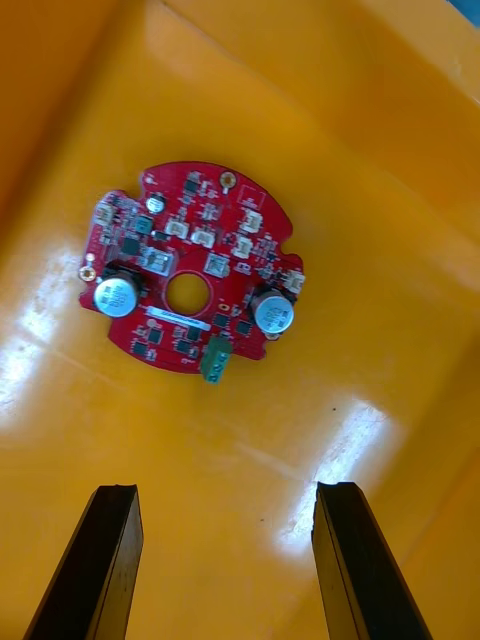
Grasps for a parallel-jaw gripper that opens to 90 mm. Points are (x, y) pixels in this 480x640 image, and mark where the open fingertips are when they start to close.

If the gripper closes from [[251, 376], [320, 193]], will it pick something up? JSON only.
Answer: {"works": true}

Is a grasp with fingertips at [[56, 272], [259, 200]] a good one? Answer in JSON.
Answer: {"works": false, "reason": "finger_hits_object"}

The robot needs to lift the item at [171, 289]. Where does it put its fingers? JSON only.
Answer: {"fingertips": [[139, 161], [301, 295]]}

